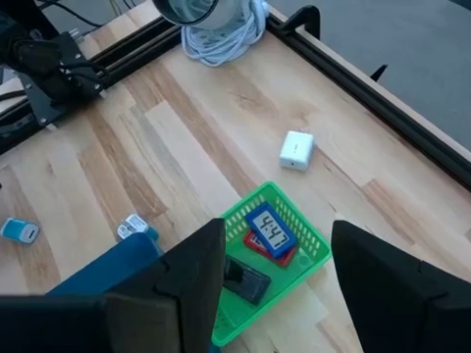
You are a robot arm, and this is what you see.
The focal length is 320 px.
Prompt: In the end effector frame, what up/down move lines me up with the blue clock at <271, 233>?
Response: Relative to where the jaws point in the wrist view, the blue clock at <271, 233> is 0.137 m down.

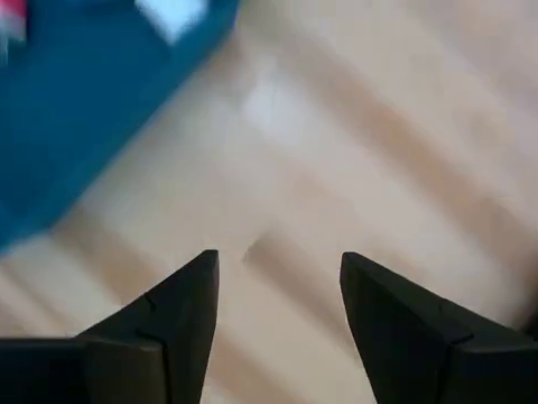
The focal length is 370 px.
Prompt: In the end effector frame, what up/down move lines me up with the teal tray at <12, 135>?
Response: Relative to where the jaws point in the wrist view, the teal tray at <12, 135> is 0.007 m up.

